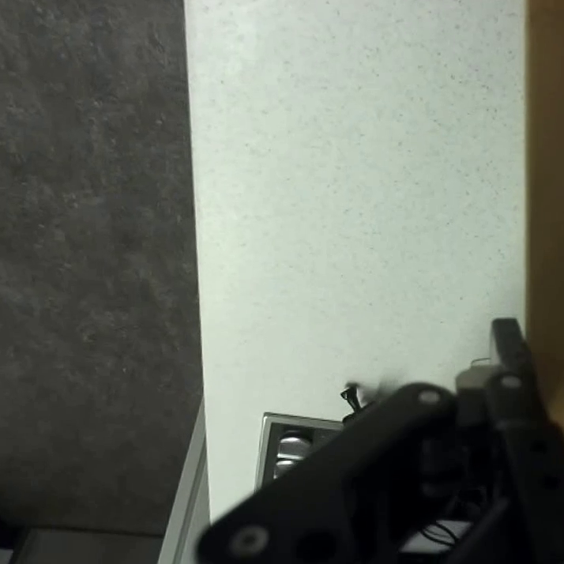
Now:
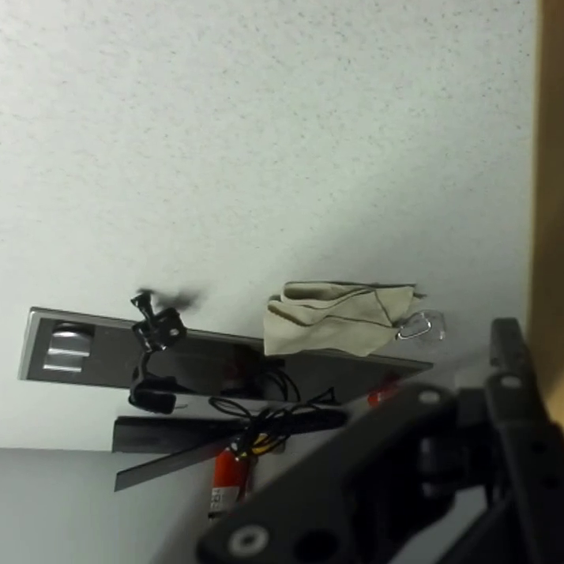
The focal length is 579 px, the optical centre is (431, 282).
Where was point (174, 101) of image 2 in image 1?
[365, 181]
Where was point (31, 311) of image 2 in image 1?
[265, 416]
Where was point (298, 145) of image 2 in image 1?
[465, 204]
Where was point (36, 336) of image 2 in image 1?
[268, 442]
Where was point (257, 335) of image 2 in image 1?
hidden
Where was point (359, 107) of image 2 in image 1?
[511, 155]
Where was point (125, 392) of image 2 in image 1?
hidden
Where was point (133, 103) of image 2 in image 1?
[335, 188]
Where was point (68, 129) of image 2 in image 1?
[290, 223]
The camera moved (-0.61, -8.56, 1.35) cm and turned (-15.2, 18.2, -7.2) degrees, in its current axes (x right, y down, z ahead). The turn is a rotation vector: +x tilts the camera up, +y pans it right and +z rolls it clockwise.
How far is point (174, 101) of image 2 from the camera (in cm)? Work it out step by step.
Match in image 1: (365, 181)
Lens distortion: small
Corrected for the turn = (365, 181) rotated by (15.2, -18.2, 7.2) degrees = (175, -31)
Disparity in y = -31 - 101 = -132 px
Pixels from centre = -31 - 282 = -313 px
Depth = (focal length * move down - pixels from centre * move ahead) / disparity = (579 * (-8.56) - (-313) * 1.35) / (-132) = (-4956.24 - (-422.55)) / (-132) = -4533.69 / (-132) = 34.3 cm
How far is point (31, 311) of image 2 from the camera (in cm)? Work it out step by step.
Match in image 1: (265, 416)
Lens distortion: small
Corrected for the turn = (265, 416) rotated by (15.2, -18.2, 7.2) degrees = (36, 230)
Disparity in y = 230 - 311 = -81 px
Pixels from centre = 230 - 282 = -52 px
Depth = (focal length * move down - pixels from centre * move ahead) / disparity = (579 * (-8.56) - (-52) * 1.35) / (-81) = (-4956.24 - (-70.2)) / (-81) = -4886.04 / (-81) = 60.3 cm
